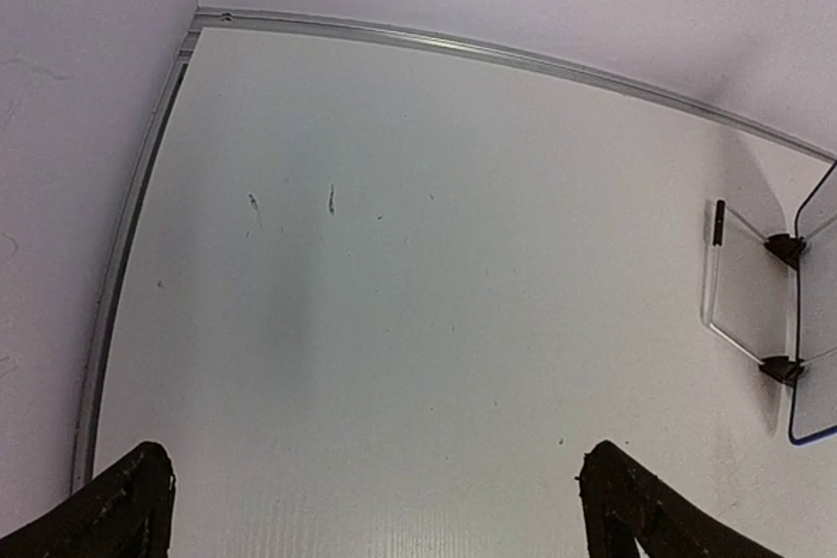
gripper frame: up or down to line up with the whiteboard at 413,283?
Down.
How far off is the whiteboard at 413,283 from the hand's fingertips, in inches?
10.8 in.
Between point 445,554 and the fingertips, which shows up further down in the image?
Point 445,554.
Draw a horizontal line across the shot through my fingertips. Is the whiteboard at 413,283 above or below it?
Above.
